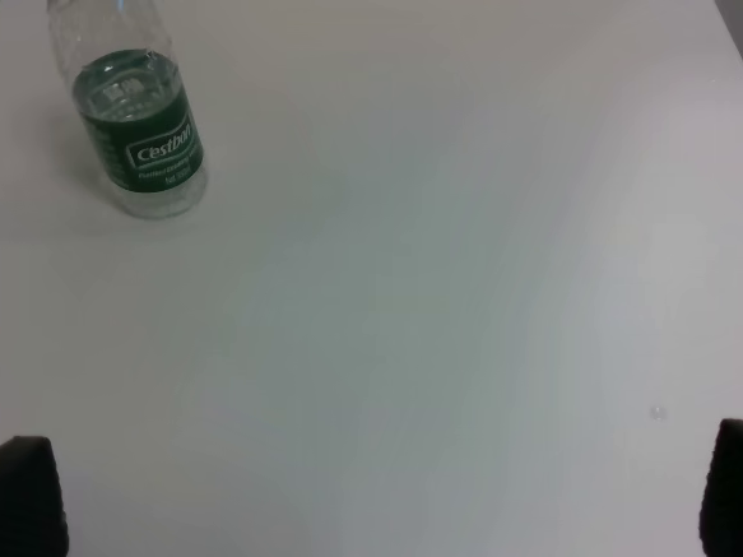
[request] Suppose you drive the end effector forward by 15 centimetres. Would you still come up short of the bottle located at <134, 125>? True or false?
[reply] true
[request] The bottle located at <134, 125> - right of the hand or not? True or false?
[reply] false
